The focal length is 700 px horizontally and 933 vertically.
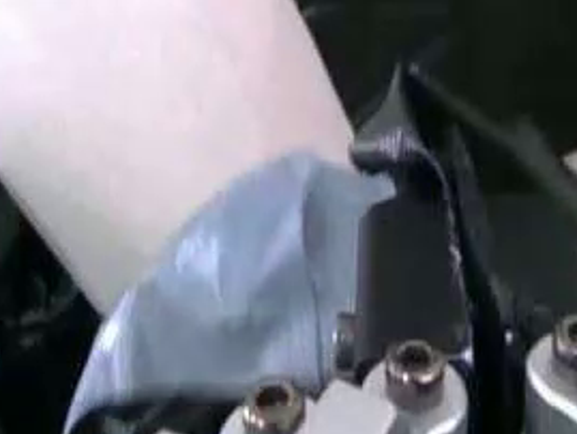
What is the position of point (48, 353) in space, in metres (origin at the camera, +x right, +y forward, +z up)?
(-0.250, 0.771, -0.106)

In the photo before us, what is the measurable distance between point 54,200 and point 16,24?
0.181 m

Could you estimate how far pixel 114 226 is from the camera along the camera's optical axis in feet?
2.428

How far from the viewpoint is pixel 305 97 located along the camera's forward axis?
0.532 m

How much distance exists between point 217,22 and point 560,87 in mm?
250

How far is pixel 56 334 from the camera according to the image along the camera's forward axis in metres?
0.785

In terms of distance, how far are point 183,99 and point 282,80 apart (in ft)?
0.322

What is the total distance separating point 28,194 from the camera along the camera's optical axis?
2.484 feet

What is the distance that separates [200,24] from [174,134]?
0.109 meters

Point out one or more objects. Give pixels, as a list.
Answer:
- bag (239, 286)

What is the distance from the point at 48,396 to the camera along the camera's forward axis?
765 mm

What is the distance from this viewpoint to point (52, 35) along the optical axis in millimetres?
595

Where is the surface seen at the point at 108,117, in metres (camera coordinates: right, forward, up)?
(-0.157, 0.634, 0.067)

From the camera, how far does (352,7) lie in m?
0.386

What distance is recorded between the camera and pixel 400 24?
15.74 inches
